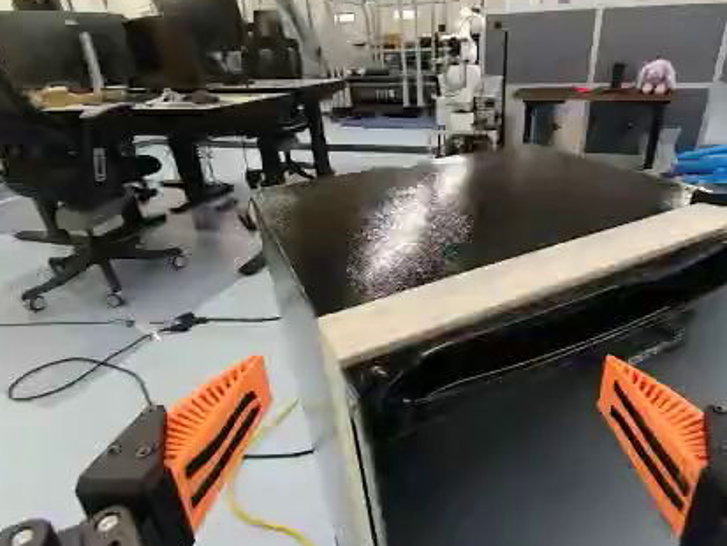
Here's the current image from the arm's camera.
est. distance the worktop at (233, 113) to the pale strip at (534, 279) ... 5.0 ft.
viewer distance to the worktop at (233, 113) ... 5.2 ft.
the black chair at (74, 159) z distance from camera ... 5.4 ft.
distance from camera to the pale strip at (534, 279) ... 1.0 ft.
pixel (435, 358) compared to pixel (240, 80), nearer ... Pixel (435, 358).
the black chair at (74, 159) / pixel (361, 113) distance ... 16.4 ft.
depth of pixel (455, 124) ... 9.6 ft.
camera depth of pixel (676, 136) ... 9.1 ft.
